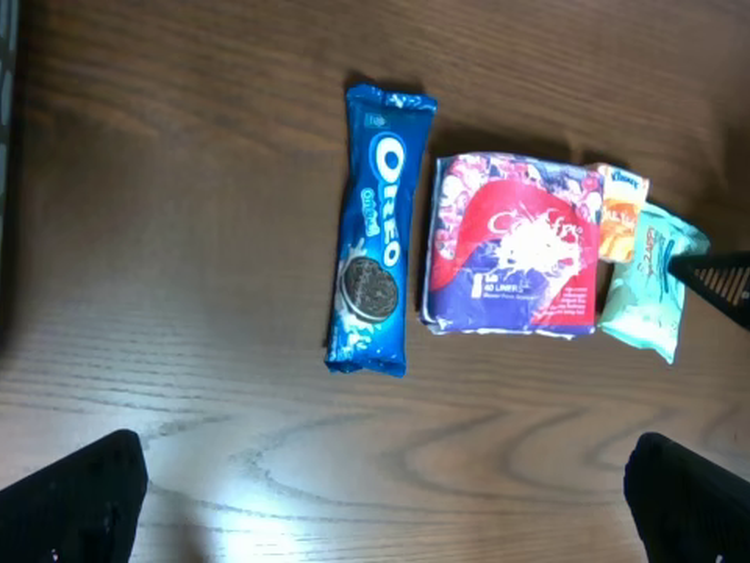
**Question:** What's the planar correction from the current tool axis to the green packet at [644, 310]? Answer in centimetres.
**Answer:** Right 21.5 centimetres and down 13.2 centimetres.

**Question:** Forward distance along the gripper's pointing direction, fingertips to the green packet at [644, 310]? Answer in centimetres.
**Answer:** Roughly 29.3 centimetres.

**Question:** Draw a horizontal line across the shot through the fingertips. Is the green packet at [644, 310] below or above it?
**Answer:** Above.

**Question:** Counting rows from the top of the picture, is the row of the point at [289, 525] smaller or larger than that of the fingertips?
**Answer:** Larger.

